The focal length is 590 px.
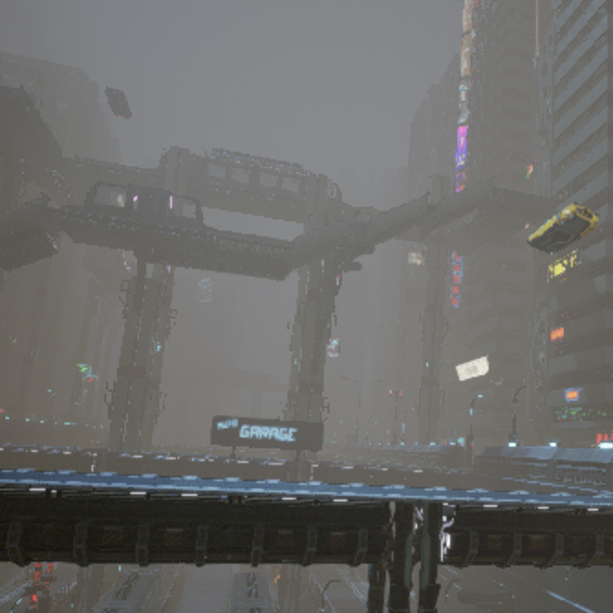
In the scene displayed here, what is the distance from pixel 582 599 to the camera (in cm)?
2720

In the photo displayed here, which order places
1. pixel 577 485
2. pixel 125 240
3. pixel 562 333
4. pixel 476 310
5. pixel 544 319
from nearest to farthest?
pixel 577 485
pixel 562 333
pixel 125 240
pixel 544 319
pixel 476 310

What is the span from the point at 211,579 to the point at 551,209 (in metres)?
51.9

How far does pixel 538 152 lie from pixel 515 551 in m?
57.4

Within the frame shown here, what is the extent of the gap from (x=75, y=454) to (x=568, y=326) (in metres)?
40.2

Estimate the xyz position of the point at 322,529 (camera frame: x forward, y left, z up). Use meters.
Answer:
(15.53, -0.55, -6.05)

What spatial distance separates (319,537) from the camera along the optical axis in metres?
14.9

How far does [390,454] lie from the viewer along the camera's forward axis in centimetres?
7050

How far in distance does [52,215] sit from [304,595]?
38.0 metres

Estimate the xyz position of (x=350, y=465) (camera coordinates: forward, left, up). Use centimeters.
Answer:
(4793, -398, -1334)

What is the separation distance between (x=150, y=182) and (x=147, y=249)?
21865 mm

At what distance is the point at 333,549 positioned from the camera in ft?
49.5

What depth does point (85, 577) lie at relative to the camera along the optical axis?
41.7 meters

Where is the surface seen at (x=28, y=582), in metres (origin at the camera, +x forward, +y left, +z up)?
(55.02, 23.59, -24.50)

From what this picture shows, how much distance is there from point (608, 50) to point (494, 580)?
1779 inches

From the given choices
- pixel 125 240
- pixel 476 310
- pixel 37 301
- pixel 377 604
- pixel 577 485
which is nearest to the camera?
pixel 377 604

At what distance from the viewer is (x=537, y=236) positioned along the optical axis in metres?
29.3

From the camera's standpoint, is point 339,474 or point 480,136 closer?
point 339,474

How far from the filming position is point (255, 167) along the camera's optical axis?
239 ft

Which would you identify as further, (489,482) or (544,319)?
(544,319)

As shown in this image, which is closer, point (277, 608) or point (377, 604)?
point (377, 604)

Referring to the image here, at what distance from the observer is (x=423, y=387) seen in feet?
222

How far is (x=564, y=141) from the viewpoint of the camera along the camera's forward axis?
55360mm
